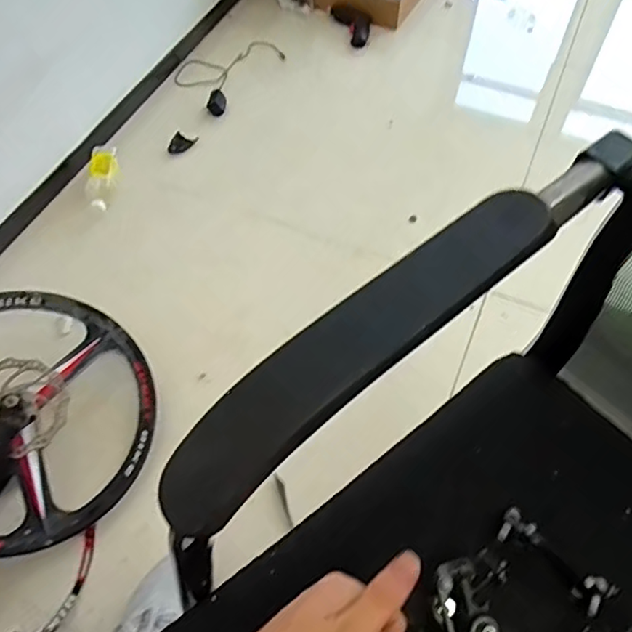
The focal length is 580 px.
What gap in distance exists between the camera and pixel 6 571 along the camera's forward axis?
839 millimetres

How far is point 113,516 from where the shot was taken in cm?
87.9

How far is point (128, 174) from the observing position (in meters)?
1.265

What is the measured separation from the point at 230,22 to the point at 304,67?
0.255 m

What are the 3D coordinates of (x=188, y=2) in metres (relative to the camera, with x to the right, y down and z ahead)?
(-0.321, -0.790, 1.470)

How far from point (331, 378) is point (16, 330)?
35.06 inches

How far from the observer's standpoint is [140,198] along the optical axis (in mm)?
1216

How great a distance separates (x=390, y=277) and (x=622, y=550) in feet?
0.985

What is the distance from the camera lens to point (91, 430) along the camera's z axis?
1.040 metres

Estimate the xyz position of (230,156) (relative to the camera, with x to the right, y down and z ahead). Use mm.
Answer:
(-195, -365, 1334)

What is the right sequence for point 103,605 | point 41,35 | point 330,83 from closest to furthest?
point 103,605
point 41,35
point 330,83

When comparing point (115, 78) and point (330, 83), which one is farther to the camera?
point (330, 83)

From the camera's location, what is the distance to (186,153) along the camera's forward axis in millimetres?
1326

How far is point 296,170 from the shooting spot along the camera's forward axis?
131.7 centimetres

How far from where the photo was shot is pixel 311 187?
128.4 cm

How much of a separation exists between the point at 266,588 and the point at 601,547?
0.832ft

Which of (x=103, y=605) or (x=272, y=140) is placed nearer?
(x=103, y=605)

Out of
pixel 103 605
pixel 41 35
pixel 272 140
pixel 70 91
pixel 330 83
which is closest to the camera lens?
pixel 103 605

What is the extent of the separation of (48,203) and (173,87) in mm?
461

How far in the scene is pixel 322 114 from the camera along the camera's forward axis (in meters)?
1.420

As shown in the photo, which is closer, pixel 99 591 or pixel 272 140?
pixel 99 591

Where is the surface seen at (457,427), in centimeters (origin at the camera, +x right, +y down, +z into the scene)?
(12.2, 9.6, 50.1)

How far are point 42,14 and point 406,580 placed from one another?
1.135 meters
